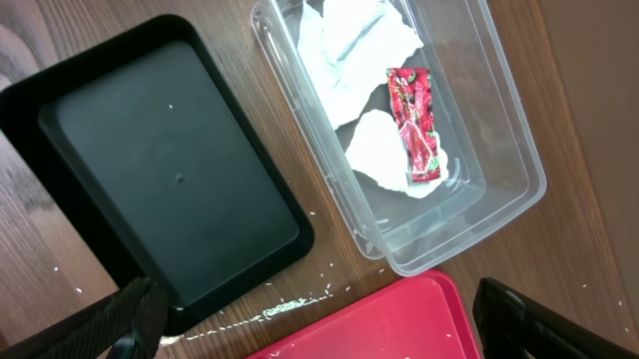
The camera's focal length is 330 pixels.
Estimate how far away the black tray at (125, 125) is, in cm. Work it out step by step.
Actual span ≈ 28.3 cm
Opposite edges: (81, 53), (234, 298)
Span in the image = √((234 - 81)² + (298 - 53)²) = 289 px
Depth = focal length · actual span / span in the image = 330 · 28.3 / 289 = 32.3 cm
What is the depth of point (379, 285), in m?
0.405
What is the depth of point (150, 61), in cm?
32.9
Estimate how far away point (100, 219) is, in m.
0.325
